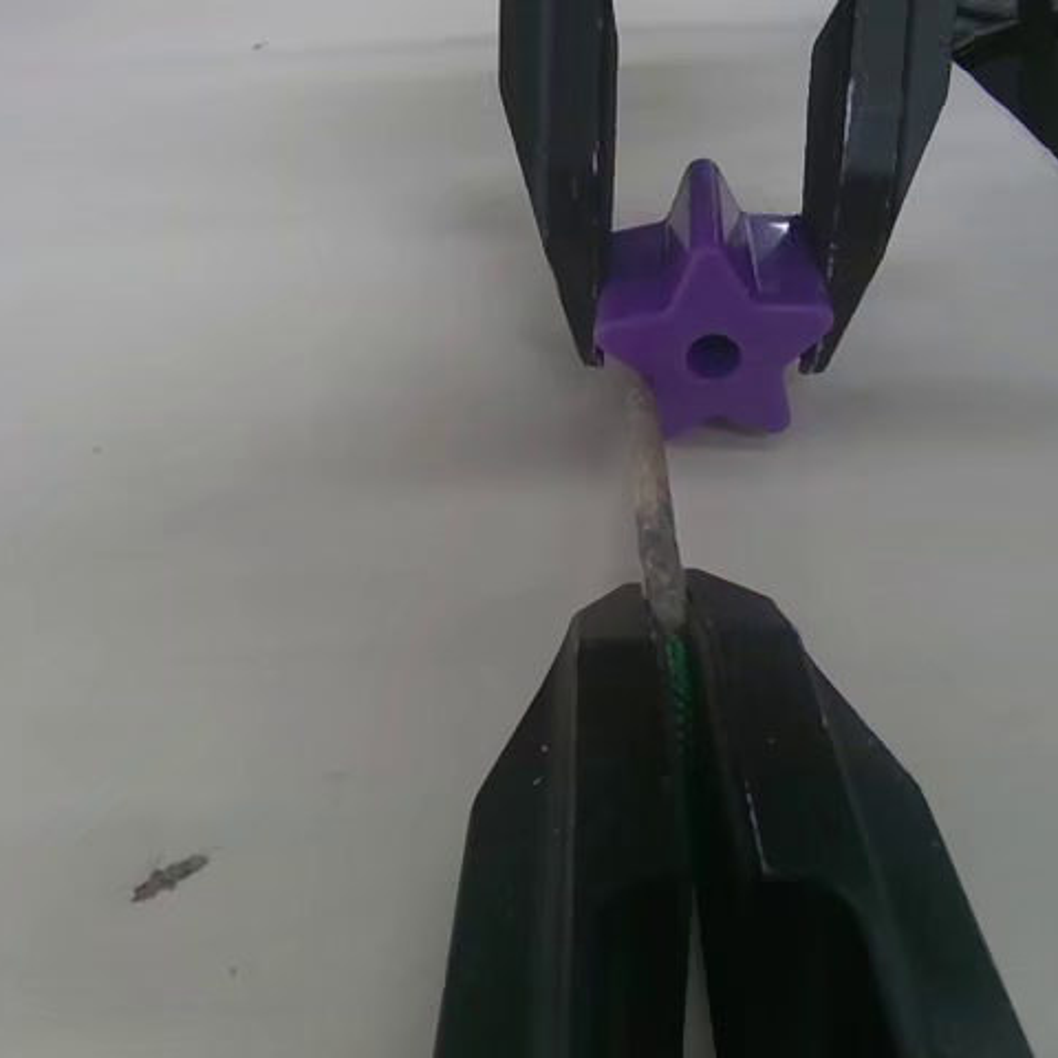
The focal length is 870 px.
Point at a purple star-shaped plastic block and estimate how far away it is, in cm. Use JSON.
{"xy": [715, 303], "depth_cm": 11.4}
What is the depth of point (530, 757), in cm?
6.9
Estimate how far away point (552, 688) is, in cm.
7.5
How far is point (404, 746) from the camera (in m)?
0.10
